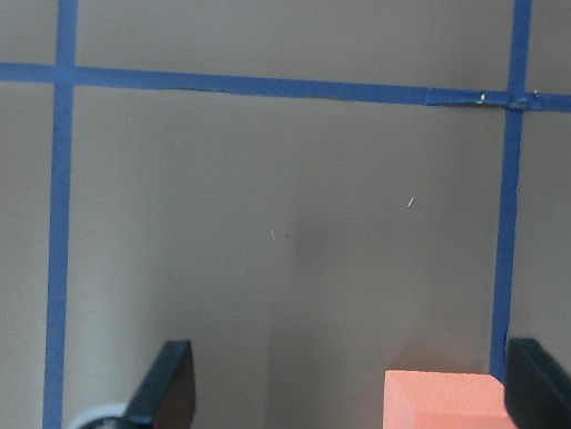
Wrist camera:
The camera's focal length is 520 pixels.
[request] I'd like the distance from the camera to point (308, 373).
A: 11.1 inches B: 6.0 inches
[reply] A
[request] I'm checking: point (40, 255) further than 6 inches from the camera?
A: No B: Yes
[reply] B
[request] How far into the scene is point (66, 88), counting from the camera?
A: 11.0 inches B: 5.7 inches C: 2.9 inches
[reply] A
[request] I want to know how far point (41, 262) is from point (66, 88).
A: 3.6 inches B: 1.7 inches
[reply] A
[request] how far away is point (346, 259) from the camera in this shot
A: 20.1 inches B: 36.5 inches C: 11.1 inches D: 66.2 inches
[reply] C
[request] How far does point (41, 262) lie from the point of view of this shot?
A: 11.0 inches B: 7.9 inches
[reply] A
